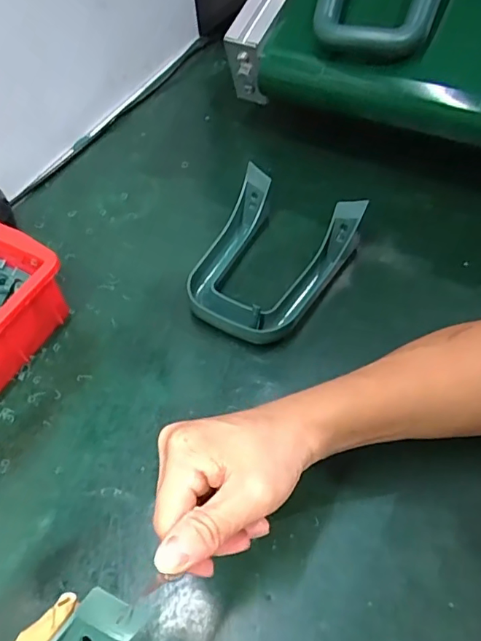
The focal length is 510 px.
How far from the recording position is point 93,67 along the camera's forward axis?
24.77 inches

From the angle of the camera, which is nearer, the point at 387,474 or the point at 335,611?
the point at 335,611

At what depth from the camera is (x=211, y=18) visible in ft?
3.318

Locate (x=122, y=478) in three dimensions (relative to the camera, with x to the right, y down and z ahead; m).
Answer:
(-0.091, 0.121, 0.391)

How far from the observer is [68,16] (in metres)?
0.569

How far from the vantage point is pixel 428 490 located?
375 mm

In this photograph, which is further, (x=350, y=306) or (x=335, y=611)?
(x=350, y=306)

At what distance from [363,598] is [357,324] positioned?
0.227 meters

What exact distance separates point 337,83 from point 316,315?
24.2 cm

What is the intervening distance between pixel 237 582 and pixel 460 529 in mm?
161

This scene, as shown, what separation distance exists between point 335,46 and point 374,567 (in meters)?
0.460

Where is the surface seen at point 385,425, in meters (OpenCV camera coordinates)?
(0.092, 0.067, 0.322)

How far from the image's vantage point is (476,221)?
1.830ft

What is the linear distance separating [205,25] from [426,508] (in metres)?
1.032

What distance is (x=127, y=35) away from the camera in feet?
2.122

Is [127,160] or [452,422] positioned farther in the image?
[127,160]

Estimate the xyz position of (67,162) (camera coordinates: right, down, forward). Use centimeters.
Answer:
(-20.8, -19.0, 61.0)

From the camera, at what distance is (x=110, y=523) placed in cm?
37.2

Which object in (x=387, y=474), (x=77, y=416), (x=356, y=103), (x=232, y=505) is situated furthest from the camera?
(x=356, y=103)

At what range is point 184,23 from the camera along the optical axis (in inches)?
28.45

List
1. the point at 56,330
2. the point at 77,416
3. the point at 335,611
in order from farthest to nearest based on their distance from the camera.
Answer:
the point at 56,330
the point at 77,416
the point at 335,611

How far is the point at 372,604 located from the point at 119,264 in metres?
0.366

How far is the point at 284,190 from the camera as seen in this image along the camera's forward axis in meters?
0.576
